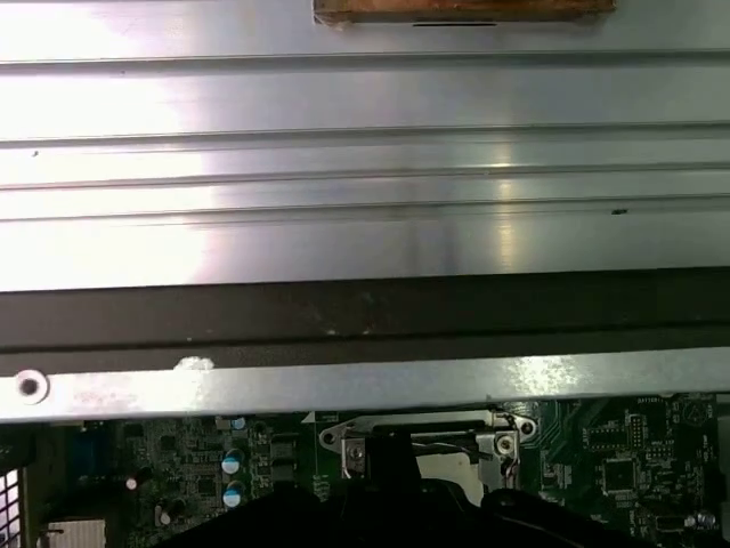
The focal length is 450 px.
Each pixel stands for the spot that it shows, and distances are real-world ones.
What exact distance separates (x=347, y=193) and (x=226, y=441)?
136mm

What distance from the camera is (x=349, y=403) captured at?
6.4 cm

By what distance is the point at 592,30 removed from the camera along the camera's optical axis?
23.4 centimetres

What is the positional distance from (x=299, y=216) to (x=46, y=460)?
15.5 cm

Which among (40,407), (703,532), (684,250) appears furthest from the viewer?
(684,250)

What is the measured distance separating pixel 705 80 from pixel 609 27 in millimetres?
62

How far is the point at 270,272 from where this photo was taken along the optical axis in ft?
0.786

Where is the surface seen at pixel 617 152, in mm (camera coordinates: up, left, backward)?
(69, -140, -246)

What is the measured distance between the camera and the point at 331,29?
0.230m

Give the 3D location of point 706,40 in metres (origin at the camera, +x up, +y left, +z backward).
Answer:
(0.126, -0.182, -0.238)

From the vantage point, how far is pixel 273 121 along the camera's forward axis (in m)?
0.233

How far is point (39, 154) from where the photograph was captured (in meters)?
0.227

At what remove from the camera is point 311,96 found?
9.18 inches

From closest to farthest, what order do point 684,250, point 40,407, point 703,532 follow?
point 40,407 < point 703,532 < point 684,250

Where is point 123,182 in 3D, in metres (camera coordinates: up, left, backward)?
(0.050, 0.123, -0.232)

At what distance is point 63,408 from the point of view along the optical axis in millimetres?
63

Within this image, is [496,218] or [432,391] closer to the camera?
[432,391]

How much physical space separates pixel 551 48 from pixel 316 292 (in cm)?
23.6

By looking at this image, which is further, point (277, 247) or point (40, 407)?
point (277, 247)

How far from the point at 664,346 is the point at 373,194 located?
188mm

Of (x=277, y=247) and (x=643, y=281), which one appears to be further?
(x=277, y=247)

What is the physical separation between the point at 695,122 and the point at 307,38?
214 millimetres

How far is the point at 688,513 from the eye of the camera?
8.58 inches
